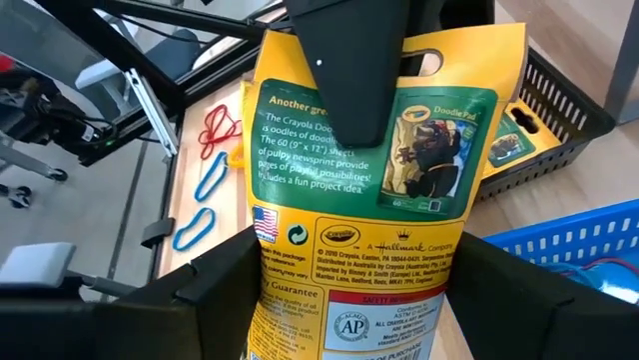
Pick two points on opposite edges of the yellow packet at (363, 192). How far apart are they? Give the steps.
Real span ~ 5.9 cm
Edge pixels: (249, 192), (475, 192)
Apparent span = 475 - 249 = 226 px
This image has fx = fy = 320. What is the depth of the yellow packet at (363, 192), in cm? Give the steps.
Distance = focal length * real span / apparent span = 320 * 5.9 / 226 = 8.4 cm
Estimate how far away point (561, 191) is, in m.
0.242
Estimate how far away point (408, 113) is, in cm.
7.4
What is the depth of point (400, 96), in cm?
7.4
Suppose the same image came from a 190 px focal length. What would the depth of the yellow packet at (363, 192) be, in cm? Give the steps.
Distance = focal length * real span / apparent span = 190 * 5.9 / 226 = 5.0 cm
